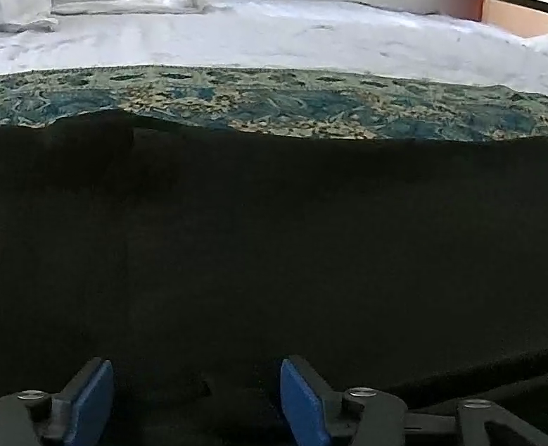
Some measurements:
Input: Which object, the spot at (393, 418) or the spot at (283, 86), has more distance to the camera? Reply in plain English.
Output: Out of the spot at (393, 418) and the spot at (283, 86), the one further from the camera is the spot at (283, 86).
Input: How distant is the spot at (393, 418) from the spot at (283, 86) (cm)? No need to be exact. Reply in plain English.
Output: Measured in 3D, the distance from the spot at (283, 86) to the spot at (393, 418) is 46 cm.
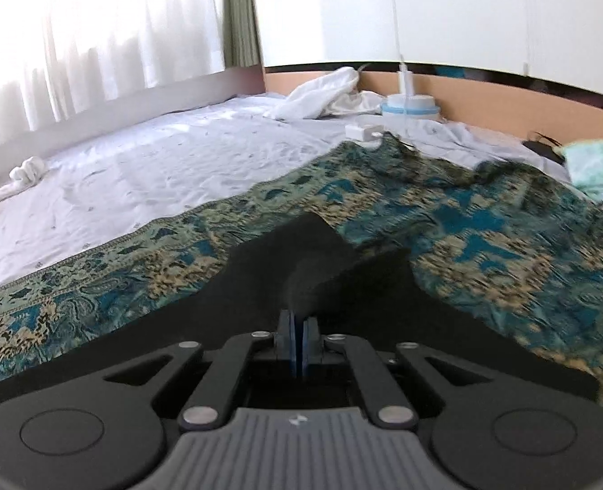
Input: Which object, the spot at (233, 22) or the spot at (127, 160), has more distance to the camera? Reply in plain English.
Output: Out of the spot at (233, 22) and the spot at (127, 160), the one further from the camera is the spot at (233, 22).
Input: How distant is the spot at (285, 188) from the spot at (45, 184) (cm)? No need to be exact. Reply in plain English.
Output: Measured in 3D, the distance from the spot at (45, 184) to the spot at (285, 188) is 76 cm.
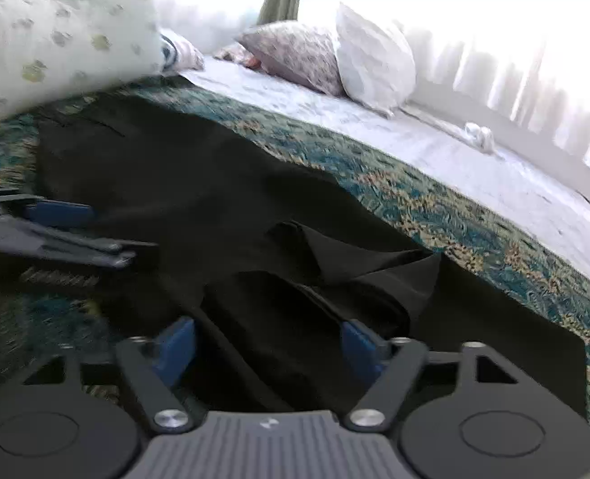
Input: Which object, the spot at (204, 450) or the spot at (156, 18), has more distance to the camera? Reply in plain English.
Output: Out of the spot at (204, 450) and the spot at (156, 18), the one further from the camera is the spot at (156, 18).
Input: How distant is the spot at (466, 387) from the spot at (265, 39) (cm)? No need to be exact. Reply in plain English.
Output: Measured in 3D, the distance from the spot at (265, 39) to the spot at (466, 387) is 121 cm.
